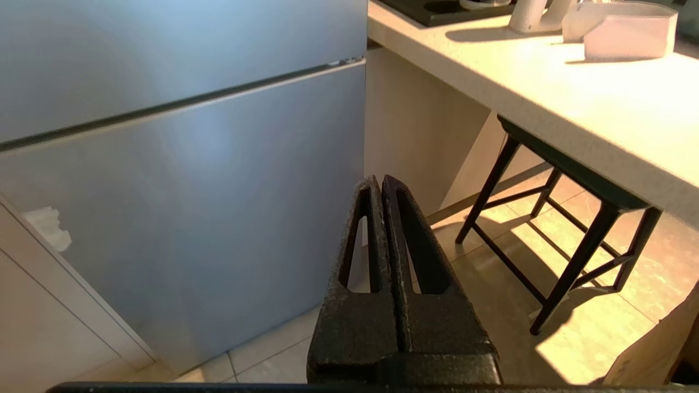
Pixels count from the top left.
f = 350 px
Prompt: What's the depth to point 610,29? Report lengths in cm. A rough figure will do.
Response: Around 52 cm.

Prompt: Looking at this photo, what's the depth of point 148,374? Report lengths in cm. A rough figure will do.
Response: Close to 104 cm.

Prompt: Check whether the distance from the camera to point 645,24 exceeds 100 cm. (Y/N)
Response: N

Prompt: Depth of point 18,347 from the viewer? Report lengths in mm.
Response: It's 795 mm away.

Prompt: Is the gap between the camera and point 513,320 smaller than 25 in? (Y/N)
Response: N

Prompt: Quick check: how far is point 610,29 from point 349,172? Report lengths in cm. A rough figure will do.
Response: Roughly 55 cm in a straight line.

